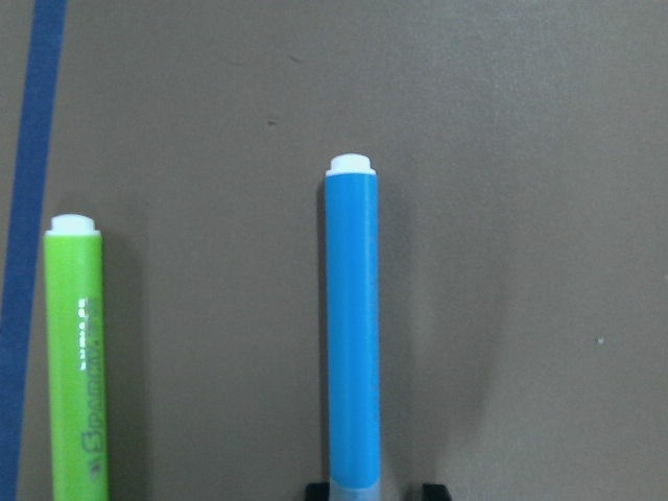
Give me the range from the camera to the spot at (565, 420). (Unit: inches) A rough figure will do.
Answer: about 6 in
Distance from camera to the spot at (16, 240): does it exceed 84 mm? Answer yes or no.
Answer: yes
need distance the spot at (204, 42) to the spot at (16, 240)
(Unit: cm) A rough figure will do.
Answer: about 9 cm
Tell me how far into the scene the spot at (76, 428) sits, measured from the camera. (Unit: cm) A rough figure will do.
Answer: about 14 cm
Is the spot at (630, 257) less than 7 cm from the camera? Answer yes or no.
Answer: no
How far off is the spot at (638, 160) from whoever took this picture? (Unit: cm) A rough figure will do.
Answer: about 15 cm
